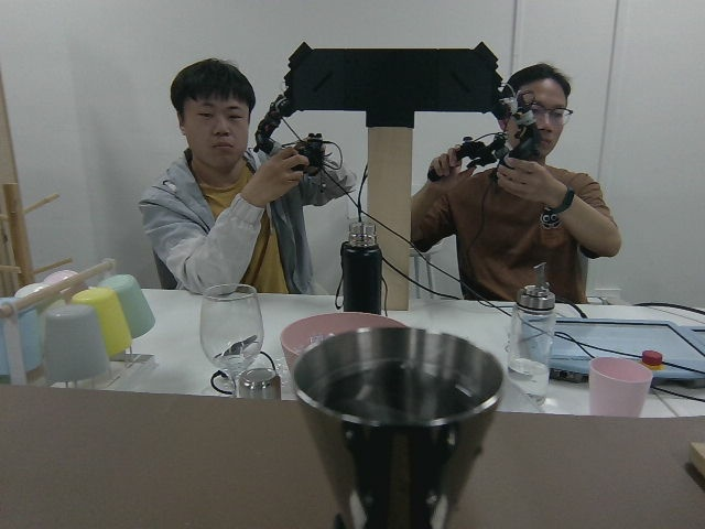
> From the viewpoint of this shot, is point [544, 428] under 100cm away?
Yes
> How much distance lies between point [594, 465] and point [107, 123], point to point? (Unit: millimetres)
About 2481mm
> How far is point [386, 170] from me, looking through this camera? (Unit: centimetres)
About 107.0cm
